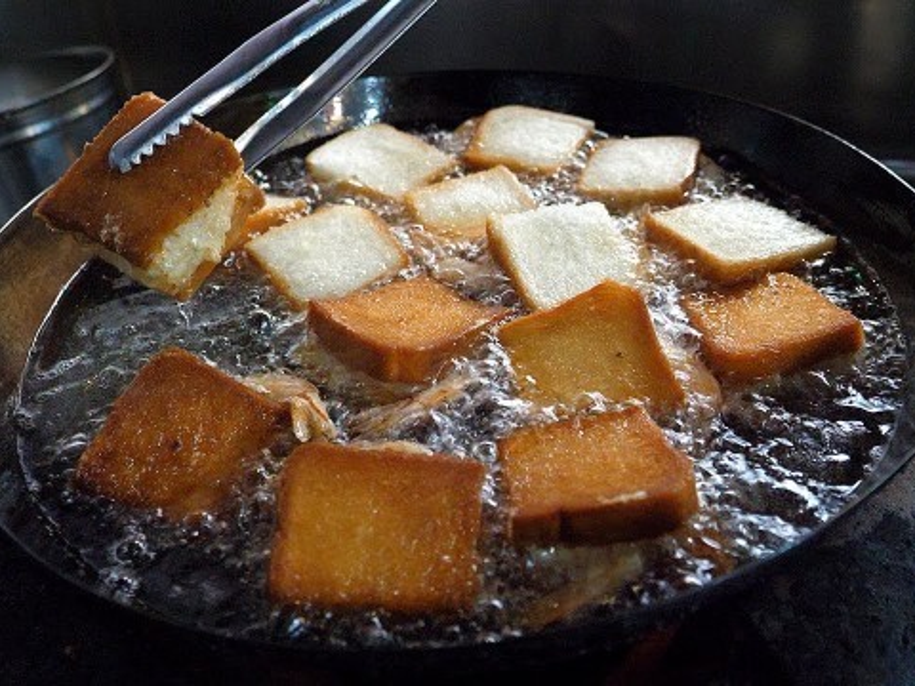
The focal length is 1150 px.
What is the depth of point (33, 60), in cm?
90.0
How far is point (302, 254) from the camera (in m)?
0.554
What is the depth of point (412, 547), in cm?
40.4
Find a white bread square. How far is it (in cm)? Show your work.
Location: (736, 237)
Endpoints: (649, 229), (833, 246)
Span in the image = √((833 − 649)² + (246 − 229)²) = 185 px
Real span ≈ 8.7 cm
Depth = focal length × real span / span in the image = 1150 × 8.7 / 185 = 54.1 cm
